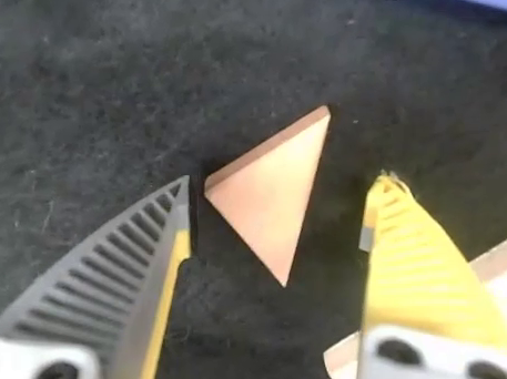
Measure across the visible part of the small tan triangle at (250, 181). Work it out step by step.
True size ≈ 2.4 cm
Edges: (216, 172), (309, 197)
Apparent size = √((309 - 216)² + (197 - 172)²) = 96 px
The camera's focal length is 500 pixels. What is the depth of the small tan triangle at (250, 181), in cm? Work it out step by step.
Distance = focal length × true size / apparent size = 500 × 2.4 / 96 = 12.5 cm
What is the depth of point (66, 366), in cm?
7.1
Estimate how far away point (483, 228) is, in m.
0.134
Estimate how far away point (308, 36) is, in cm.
10.7
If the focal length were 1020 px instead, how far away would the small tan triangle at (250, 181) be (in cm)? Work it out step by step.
Distance = focal length × true size / apparent size = 1020 × 2.4 / 96 = 25.5 cm
